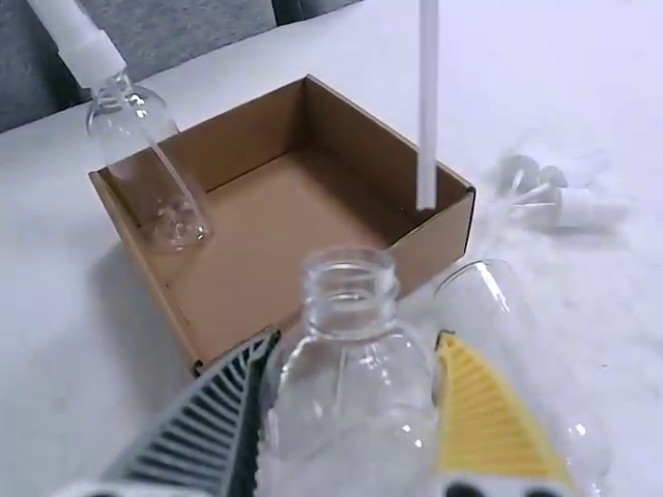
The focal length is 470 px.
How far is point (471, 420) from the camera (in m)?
0.11
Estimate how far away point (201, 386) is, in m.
0.12
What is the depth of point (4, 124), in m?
0.41
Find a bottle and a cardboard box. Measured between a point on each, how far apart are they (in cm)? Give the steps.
Bottle: at (130, 121), depth ≈ 23.2 cm
Cardboard box: at (300, 173), depth ≈ 32.9 cm
Difference across the image ≈ 7.9 cm
Depth difference = 32.9 - 23.2 = 9.7 cm
Distance = sqrt(difference across the image^2 + depth difference^2) = sqrt(7.9^2 + 9.7^2) = 12.5 cm
